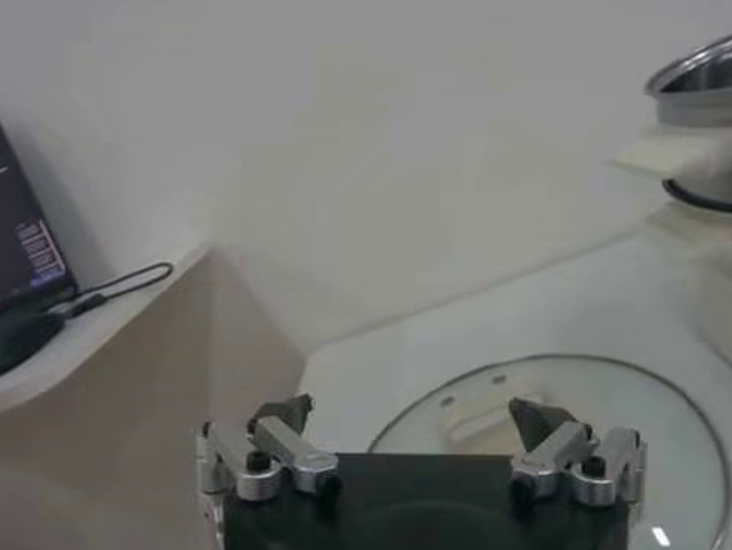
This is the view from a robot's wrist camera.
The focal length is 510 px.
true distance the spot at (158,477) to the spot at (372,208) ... 56.8 centimetres.
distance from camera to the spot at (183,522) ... 86.9 centimetres.
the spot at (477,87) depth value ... 60.3 centimetres.
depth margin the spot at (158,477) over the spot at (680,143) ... 54.8 centimetres.
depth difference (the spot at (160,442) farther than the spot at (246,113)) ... 17.7 centimetres.
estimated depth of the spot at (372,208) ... 66.4 centimetres.
